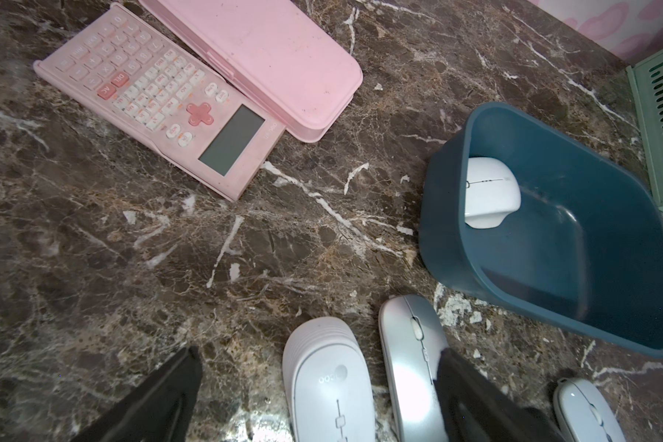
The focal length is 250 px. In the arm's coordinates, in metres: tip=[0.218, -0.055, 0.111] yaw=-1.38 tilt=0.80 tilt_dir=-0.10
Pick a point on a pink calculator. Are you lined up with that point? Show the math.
Pink calculator: at (119, 68)
Going straight down, the gripper lands at: (278, 330)
Gap right in the image ≈ -0.129 m
Gap up in the image ≈ 0.176 m
Image right, in the arm's axes = (cos(yaw), sin(yaw)) = (cos(-1.38), sin(-1.38)) = (0.190, -0.982)
Image up, in the arm's axes = (-sin(yaw), cos(yaw)) = (0.982, 0.190)
Move = gap right × image right + gap up × image up = -0.129 × (0.190, -0.982) + 0.176 × (0.982, 0.190) = (0.148, 0.160) m
Goal = tip + move = (0.218, -0.055) + (0.148, 0.160) = (0.366, 0.105) m
Length of the move = √(0.148² + 0.160²) = 0.218 m
Lined up (within 0.02 m)? 0.218 ≥ 0.02, so no
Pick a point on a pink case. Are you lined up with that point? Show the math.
Pink case: at (262, 43)
Going straight down, the gripper lands at: (278, 330)
Gap right in the image ≈ -0.028 m
Gap up in the image ≈ 0.214 m
Image right, in the arm's axes = (cos(yaw), sin(yaw)) = (cos(-1.38), sin(-1.38)) = (0.190, -0.982)
Image up, in the arm's axes = (-sin(yaw), cos(yaw)) = (0.982, 0.190)
Move = gap right × image right + gap up × image up = -0.028 × (0.190, -0.982) + 0.214 × (0.982, 0.190) = (0.205, 0.068) m
Goal = tip + move = (0.218, -0.055) + (0.205, 0.068) = (0.423, 0.013) m
Length of the move = √(0.205² + 0.068²) = 0.216 m
Lined up (within 0.02 m)? 0.216 ≥ 0.02, so no
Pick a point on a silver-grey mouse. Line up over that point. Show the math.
Silver-grey mouse: at (414, 341)
Going straight down, the gripper lands at: (278, 330)
Gap right in the image ≈ 0.104 m
Gap up in the image ≈ -0.009 m
Image right, in the arm's axes = (cos(yaw), sin(yaw)) = (cos(-1.38), sin(-1.38)) = (0.190, -0.982)
Image up, in the arm's axes = (-sin(yaw), cos(yaw)) = (0.982, 0.190)
Move = gap right × image right + gap up × image up = 0.104 × (0.190, -0.982) + (-0.009) × (0.982, 0.190) = (0.011, -0.104) m
Goal = tip + move = (0.218, -0.055) + (0.011, -0.104) = (0.229, -0.159) m
Length of the move = √(0.011² + (-0.104)²) = 0.105 m
Already lined up (within 0.02 m)? 0.105 ≥ 0.02, so no
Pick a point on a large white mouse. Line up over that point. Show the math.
Large white mouse: at (588, 422)
Going straight down, the gripper lands at: (278, 330)
Gap right in the image ≈ 0.280 m
Gap up in the image ≈ -0.080 m
Image right, in the arm's axes = (cos(yaw), sin(yaw)) = (cos(-1.38), sin(-1.38)) = (0.190, -0.982)
Image up, in the arm's axes = (-sin(yaw), cos(yaw)) = (0.982, 0.190)
Move = gap right × image right + gap up × image up = 0.280 × (0.190, -0.982) + (-0.080) × (0.982, 0.190) = (-0.025, -0.290) m
Goal = tip + move = (0.218, -0.055) + (-0.025, -0.290) = (0.193, -0.345) m
Length of the move = √((-0.025)² + (-0.290)²) = 0.291 m
Already lined up (within 0.02 m)? 0.291 ≥ 0.02, so no
